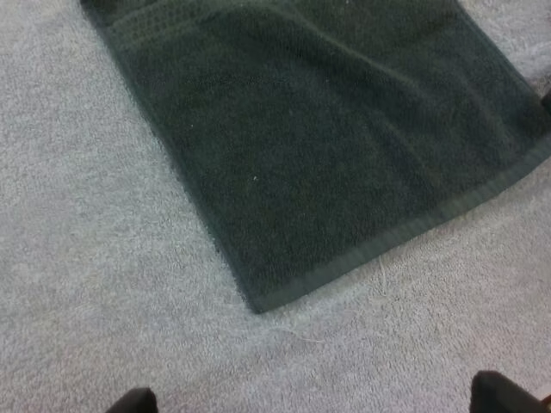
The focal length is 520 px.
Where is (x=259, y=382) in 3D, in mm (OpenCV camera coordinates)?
(-16, 100, 317)

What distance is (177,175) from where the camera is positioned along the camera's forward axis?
1.153 ft

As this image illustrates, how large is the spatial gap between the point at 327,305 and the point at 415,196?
0.338 feet

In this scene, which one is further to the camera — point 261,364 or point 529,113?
point 529,113

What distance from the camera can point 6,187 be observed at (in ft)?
1.076

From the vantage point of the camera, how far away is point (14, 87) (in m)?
0.350

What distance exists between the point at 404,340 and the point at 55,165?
25.1cm

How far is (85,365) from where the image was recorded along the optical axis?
0.302 m

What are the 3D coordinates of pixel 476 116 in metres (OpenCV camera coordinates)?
(0.147, -0.077, 0.410)

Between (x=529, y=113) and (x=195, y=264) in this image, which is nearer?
(x=195, y=264)

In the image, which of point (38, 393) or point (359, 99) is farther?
point (359, 99)

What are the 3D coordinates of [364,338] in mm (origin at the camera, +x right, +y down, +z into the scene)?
(50, 79, 338)

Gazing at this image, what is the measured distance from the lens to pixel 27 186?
330 millimetres

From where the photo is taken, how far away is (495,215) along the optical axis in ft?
1.270

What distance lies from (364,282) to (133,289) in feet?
0.486

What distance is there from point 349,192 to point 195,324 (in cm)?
13.7

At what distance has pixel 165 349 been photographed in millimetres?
313

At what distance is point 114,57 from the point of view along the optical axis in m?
0.372

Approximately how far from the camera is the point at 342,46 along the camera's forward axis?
396 millimetres

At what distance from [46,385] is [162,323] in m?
0.070

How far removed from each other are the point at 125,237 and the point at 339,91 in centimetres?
18.3
